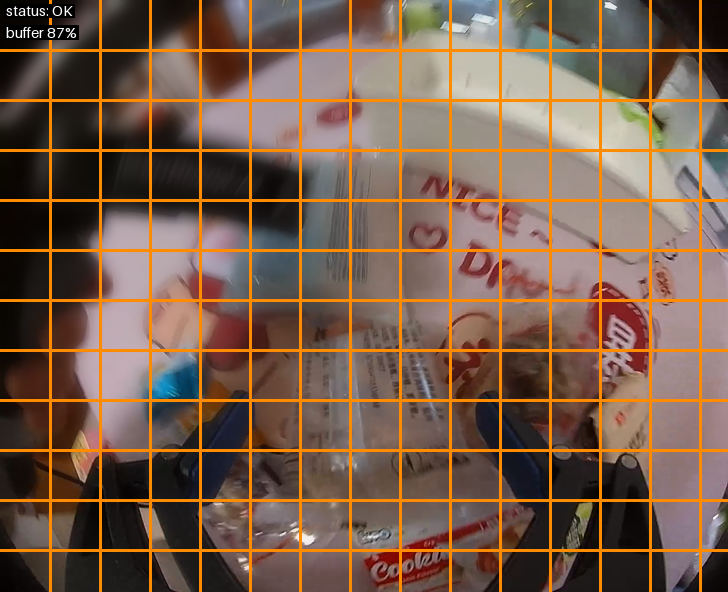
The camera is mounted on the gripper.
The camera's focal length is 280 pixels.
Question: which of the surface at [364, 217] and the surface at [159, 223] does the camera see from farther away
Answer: surface at [159, 223]

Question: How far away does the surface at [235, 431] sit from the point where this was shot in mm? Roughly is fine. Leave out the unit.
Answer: 90

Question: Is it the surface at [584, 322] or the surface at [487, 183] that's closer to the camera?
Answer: surface at [584, 322]

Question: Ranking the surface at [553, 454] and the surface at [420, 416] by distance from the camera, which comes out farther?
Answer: surface at [420, 416]

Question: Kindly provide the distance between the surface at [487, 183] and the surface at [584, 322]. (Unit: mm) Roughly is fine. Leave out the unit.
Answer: 141

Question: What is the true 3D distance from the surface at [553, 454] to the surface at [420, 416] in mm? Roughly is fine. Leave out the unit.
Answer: 53

